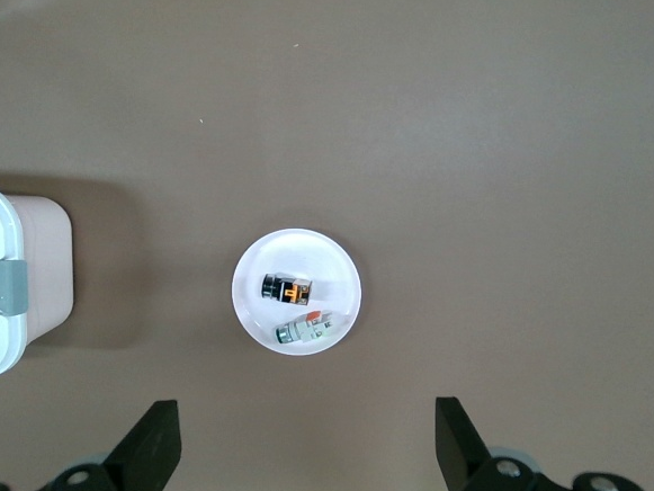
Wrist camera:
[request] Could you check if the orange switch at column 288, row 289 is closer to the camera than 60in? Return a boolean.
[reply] true
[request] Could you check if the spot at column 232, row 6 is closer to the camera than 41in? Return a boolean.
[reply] true
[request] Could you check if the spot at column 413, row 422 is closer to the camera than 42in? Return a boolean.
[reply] true
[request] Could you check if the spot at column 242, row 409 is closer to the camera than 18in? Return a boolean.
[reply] false
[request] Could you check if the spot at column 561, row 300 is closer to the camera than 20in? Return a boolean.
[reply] false
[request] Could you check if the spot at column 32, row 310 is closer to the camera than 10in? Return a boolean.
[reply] false
